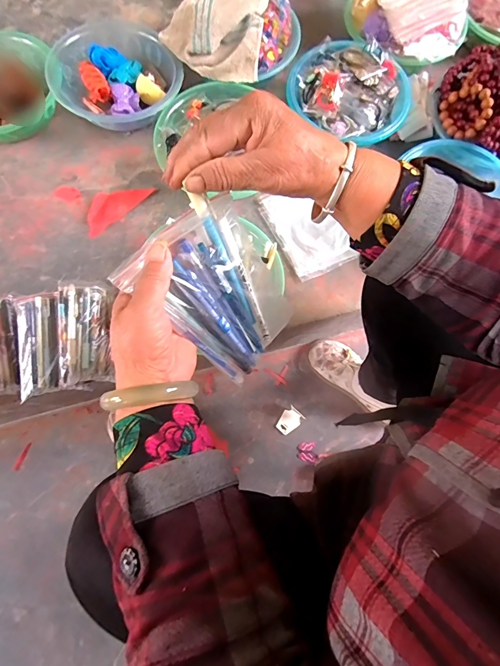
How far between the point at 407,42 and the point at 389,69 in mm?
86

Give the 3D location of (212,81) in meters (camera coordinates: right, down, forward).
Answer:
(-0.070, -0.466, 0.662)

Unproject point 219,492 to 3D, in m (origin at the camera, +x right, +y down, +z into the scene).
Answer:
(-0.021, 0.112, 0.251)

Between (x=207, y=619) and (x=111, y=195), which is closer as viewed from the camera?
(x=207, y=619)

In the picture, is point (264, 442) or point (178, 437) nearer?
point (178, 437)

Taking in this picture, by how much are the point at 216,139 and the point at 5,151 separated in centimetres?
67.2

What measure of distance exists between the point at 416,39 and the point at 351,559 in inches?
34.38

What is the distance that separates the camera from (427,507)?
8.47 inches

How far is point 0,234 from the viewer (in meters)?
0.656

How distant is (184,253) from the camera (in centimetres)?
28.9

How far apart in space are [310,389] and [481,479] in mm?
588

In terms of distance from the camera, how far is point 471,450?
8.67 inches

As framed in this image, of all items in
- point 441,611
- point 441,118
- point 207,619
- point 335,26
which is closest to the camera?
point 441,611

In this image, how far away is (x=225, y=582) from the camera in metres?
0.225

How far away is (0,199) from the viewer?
2.193 ft

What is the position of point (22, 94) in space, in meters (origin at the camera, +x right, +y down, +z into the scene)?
(-0.448, -0.471, 0.705)

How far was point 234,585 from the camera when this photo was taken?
0.744 ft

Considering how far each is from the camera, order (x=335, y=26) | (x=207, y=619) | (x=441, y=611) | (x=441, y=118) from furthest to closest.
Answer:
(x=335, y=26)
(x=441, y=118)
(x=207, y=619)
(x=441, y=611)

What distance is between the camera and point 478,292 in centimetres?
29.1

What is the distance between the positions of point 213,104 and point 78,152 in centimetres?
28.4

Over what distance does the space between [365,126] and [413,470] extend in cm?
62.3

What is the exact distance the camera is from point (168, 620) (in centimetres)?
21.5

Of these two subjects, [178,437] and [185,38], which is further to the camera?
[185,38]
